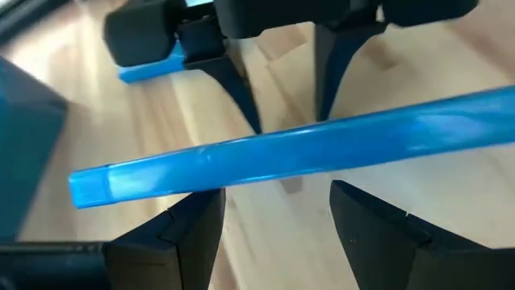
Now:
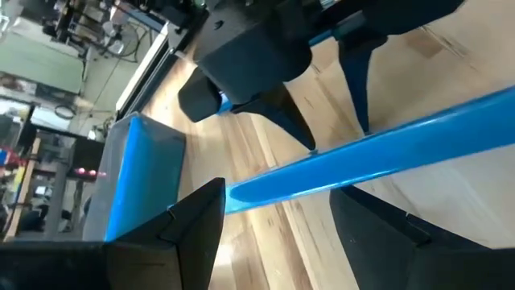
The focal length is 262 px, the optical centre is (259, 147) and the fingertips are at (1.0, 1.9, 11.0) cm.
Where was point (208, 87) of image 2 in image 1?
[162, 19]
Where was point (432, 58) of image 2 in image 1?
[389, 69]
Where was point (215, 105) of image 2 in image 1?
[164, 49]
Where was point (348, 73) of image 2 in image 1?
[332, 55]
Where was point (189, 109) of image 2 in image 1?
[122, 44]
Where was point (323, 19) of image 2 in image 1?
out of view
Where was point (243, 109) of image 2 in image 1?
[199, 67]
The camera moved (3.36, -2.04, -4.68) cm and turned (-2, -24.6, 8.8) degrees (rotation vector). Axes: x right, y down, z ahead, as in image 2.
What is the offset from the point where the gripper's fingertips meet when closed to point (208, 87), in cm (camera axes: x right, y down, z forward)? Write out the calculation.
Same point in image 1: (162, 19)
Lens distortion: small
Corrected for the turn = (162, 19) rotated by (2, 24.6, -8.8) degrees = (260, 25)
Disparity in y = 25 − 87 = -62 px
Pixels from centre = 25 − 147 = -122 px
Depth = (focal length × move down − pixels from centre × move ahead) / disparity = (262 × (-2.04) − (-122) × (-4.68)) / (-62) = (-534.48 − 570.96) / (-62) = -1105.44 / (-62) = 17.8 cm
Right of the camera = (x − centre x) × depth / focal length = (208 − 259) × 17.8 / 262 = -3.5 cm
Down from the camera = (y − centre y) × depth / focal length = (87 − 147) × 17.8 / 262 = -4.1 cm
From the fingertips = (right, down, depth) − fingertips = (-3.5, -4.1, 17.8) − (1.0, 1.9, 11.0) = (-4.5, -6.0, 6.8) cm
If I closed now, would that point be between the fingertips? no
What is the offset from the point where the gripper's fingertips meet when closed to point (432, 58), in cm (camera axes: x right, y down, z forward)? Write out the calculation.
Same point in image 1: (389, 69)
Lens distortion: small
Corrected for the turn = (389, 69) rotated by (2, 24.6, -8.8) degrees = (562, -14)
Disparity in x = 562 − 432 = 130 px
Pixels from centre = 562 − 259 = 303 px
Depth = (focal length × move right − pixels from centre × move ahead) / disparity = (262 × 3.36 − 303 × (-4.68)) / 130 = (880.32 − (-1418.04)) / 130 = 2298.36 / 130 = 17.7 cm
Right of the camera ≈ 11.9 cm
Down from the camera ≈ -6.1 cm
From the fingertips = (right, down, depth) − fingertips = (11.9, -6.1, 17.7) − (1.0, 1.9, 11.0) = (10.9, -8.0, 6.7) cm
If I closed now, would that point be between the fingertips? no
